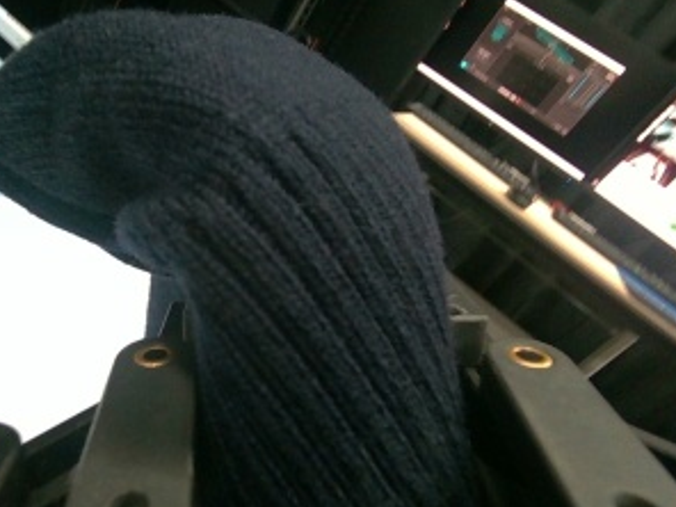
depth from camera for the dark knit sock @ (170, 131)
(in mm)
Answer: Approx. 64mm
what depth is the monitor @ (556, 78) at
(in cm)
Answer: Approx. 136.2cm
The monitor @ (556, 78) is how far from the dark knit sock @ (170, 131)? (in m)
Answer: Approx. 1.590m
